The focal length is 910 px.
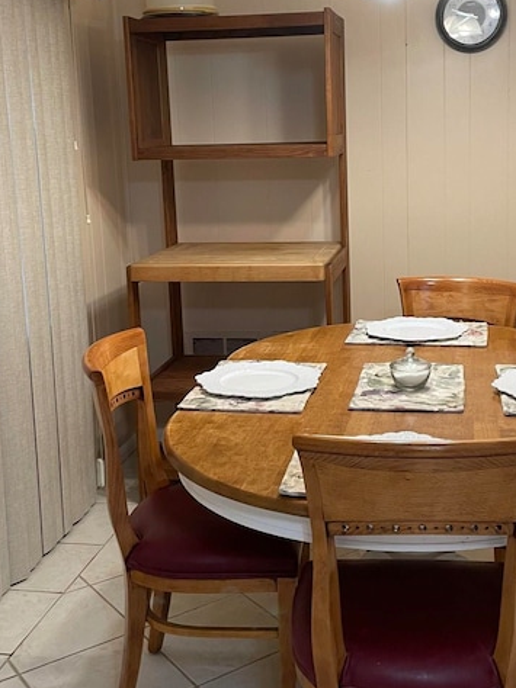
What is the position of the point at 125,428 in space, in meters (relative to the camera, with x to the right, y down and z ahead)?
(-0.58, 0.37, 4.05)

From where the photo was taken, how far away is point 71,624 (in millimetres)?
2753

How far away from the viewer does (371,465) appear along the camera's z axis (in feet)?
4.83

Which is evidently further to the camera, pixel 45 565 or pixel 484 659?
pixel 45 565

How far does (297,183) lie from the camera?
3686 millimetres

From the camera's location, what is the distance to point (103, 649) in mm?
2618

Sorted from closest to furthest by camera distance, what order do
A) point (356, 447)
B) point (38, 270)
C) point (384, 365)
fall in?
point (356, 447)
point (384, 365)
point (38, 270)

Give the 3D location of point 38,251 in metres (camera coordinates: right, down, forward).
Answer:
(-0.72, -0.31, 3.01)

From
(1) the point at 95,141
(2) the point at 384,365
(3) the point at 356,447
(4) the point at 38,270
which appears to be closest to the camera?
(3) the point at 356,447

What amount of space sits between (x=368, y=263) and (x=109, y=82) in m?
1.30

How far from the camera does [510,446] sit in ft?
4.73

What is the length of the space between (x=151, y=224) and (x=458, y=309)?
1462mm

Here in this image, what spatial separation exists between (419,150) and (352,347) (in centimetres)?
127

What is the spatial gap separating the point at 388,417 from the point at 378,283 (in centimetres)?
177

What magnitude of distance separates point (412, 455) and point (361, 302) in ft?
7.77

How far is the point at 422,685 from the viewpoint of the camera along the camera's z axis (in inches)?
64.1

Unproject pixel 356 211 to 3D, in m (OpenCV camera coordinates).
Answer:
(0.41, -0.55, 3.67)

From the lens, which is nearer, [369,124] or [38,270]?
[38,270]

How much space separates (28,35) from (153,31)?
501 millimetres

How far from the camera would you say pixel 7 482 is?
2916 millimetres

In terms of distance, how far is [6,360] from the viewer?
2861mm

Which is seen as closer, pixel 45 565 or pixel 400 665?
pixel 400 665

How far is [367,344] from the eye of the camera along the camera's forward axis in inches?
105
